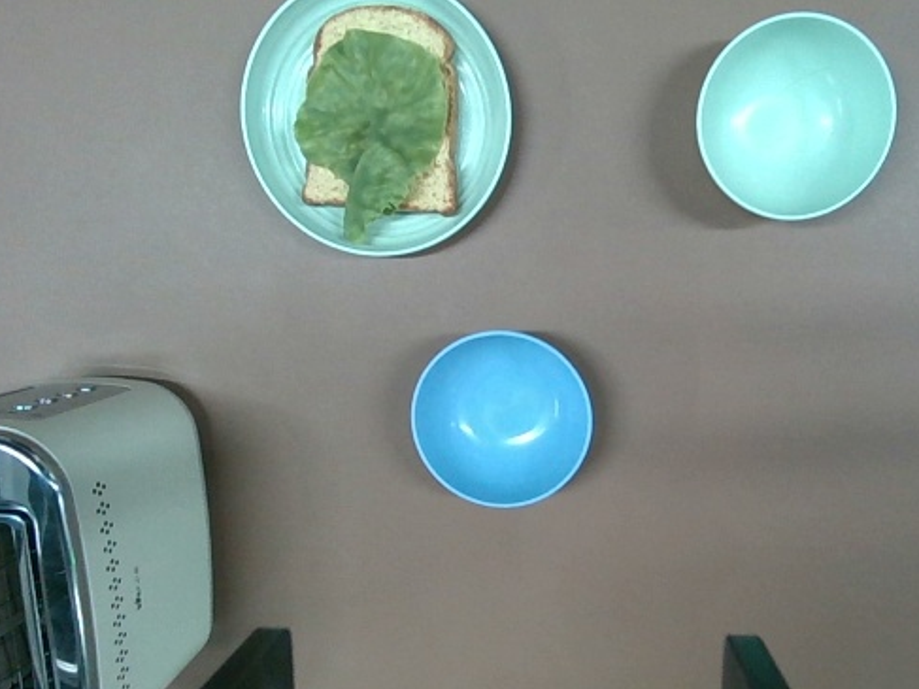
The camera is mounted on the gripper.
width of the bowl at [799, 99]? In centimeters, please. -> 13.5 centimeters
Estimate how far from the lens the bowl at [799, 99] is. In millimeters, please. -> 528 millimeters
